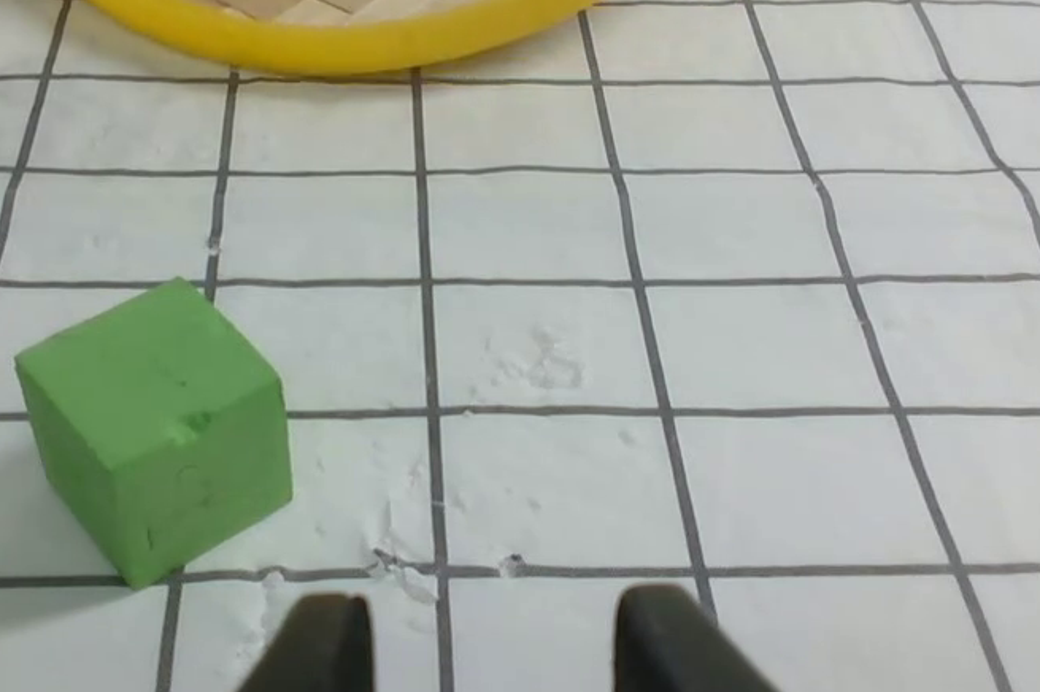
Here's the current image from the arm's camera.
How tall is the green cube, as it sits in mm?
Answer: 37
